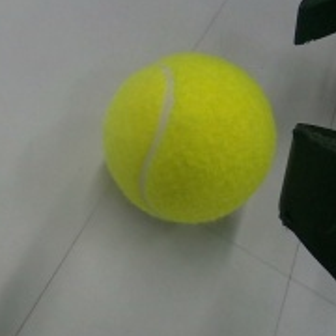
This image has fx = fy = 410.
<question>depth of the ball located at (189,135)
I need it in m.</question>
<answer>0.137</answer>
<question>depth of the surface at (204,260)
I need it in m.</question>
<answer>0.183</answer>
<question>depth of the surface at (163,69)
I need it in m.</question>
<answer>0.147</answer>
<question>depth of the surface at (252,32)
I need it in m.</question>
<answer>0.282</answer>
<question>depth of the surface at (193,243)
I need it in m.</question>
<answer>0.185</answer>
<question>depth of the surface at (247,335)
I need it in m.</question>
<answer>0.173</answer>
<question>I want to know how far the surface at (94,19) is from the camera. I need it in m.</question>
<answer>0.235</answer>
